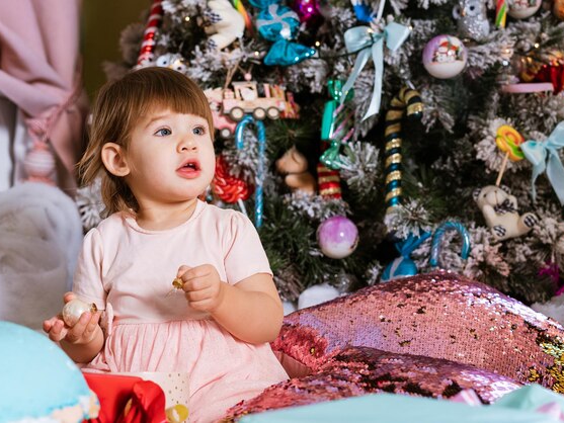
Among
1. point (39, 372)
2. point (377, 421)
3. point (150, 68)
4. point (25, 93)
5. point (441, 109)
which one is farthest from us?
point (25, 93)

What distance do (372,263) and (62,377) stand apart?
4.08 feet

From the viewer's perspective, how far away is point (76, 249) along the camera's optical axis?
1.90m

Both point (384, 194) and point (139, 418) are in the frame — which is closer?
point (139, 418)

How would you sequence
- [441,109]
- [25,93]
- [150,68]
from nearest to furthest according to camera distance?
[150,68]
[441,109]
[25,93]

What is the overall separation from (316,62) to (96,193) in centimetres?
61

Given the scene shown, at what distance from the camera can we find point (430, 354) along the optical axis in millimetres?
985

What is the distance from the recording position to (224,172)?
1699 millimetres

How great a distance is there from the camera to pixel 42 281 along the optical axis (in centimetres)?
176

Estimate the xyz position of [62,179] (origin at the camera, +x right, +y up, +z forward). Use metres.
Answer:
(-0.63, 0.09, 2.10)

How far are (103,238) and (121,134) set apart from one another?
141mm

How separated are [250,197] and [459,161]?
0.49 meters

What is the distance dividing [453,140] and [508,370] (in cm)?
83

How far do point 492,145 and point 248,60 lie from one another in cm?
58

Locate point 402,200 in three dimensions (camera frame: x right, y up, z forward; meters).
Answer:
(0.27, 0.02, 1.63)

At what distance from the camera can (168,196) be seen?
94cm

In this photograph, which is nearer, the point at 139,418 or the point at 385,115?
the point at 139,418

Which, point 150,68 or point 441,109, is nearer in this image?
point 150,68

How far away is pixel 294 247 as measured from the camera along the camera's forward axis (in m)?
1.70

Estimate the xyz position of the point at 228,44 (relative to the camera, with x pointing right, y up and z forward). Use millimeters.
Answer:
(-121, 378, 1660)

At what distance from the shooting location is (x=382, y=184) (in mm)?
1685

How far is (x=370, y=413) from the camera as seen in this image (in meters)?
0.47

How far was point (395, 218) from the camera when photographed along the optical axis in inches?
61.9
